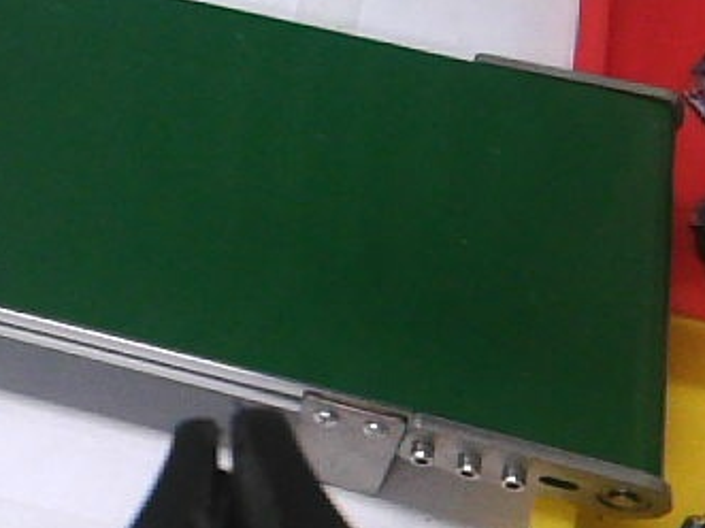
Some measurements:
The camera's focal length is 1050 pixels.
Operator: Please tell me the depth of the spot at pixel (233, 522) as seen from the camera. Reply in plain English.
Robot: The range from the camera to the spot at pixel (233, 522) is 91 mm.
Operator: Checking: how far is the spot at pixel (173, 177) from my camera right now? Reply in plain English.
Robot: The range from the camera to the spot at pixel (173, 177) is 363 mm.
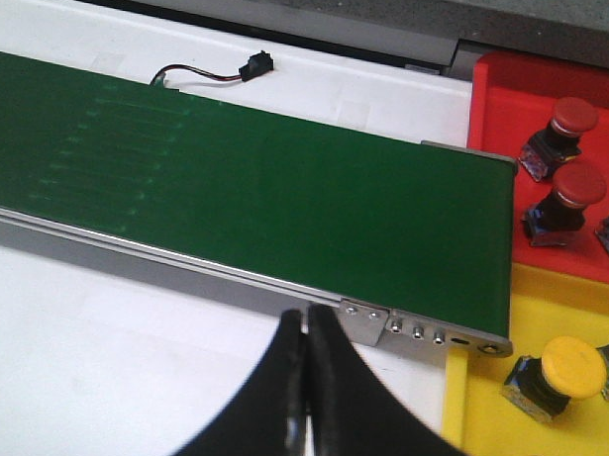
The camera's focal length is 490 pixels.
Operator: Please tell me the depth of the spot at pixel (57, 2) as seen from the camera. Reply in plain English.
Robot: The range from the camera to the spot at pixel (57, 2) is 593 mm.
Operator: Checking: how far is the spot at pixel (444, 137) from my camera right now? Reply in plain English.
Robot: The range from the camera to the spot at pixel (444, 137) is 498 mm.
